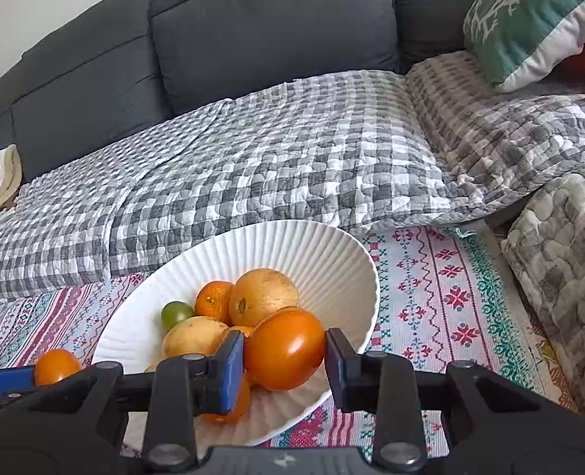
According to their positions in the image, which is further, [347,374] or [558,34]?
[558,34]

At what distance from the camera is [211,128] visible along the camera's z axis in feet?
2.21

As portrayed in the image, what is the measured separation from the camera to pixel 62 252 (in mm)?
438

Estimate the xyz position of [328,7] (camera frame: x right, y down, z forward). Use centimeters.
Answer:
(7.4, -45.2, 67.8)

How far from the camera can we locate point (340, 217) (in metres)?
0.32

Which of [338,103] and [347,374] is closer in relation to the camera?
[347,374]

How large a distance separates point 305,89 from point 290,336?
0.63 metres

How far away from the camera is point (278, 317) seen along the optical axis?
140 millimetres

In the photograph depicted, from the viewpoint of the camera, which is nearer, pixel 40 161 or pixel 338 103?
pixel 338 103

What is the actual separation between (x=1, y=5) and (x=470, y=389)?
1.74m

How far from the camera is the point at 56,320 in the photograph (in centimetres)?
39.6

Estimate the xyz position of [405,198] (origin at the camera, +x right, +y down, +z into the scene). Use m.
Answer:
(0.088, -0.031, 0.301)

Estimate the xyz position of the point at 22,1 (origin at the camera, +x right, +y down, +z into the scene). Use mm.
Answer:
(-975, -876, 988)

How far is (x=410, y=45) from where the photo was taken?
0.69m

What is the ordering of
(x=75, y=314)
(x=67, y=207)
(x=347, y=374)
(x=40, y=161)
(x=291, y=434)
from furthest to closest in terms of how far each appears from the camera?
(x=40, y=161) → (x=67, y=207) → (x=75, y=314) → (x=291, y=434) → (x=347, y=374)

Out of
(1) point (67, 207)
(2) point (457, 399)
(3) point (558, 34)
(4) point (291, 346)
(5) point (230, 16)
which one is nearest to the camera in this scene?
(2) point (457, 399)

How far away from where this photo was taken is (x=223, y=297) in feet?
0.92

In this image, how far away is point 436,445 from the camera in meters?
0.15

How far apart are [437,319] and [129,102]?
2.992 ft

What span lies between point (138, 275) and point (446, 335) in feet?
1.05

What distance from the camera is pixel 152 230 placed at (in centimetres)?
40.6

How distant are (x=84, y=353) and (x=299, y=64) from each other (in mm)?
654

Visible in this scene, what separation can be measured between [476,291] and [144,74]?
925 millimetres
